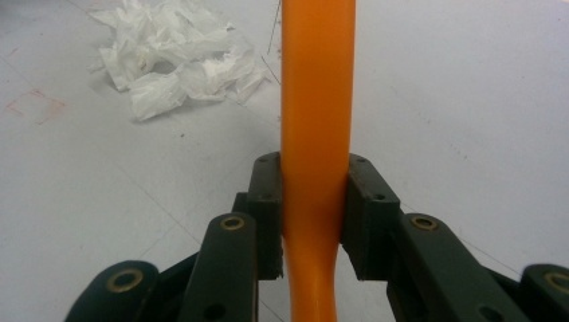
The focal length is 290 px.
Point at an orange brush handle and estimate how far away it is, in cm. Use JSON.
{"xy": [316, 101], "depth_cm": 8.6}
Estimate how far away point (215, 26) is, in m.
0.287
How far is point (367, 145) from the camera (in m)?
0.198
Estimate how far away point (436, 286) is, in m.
0.052
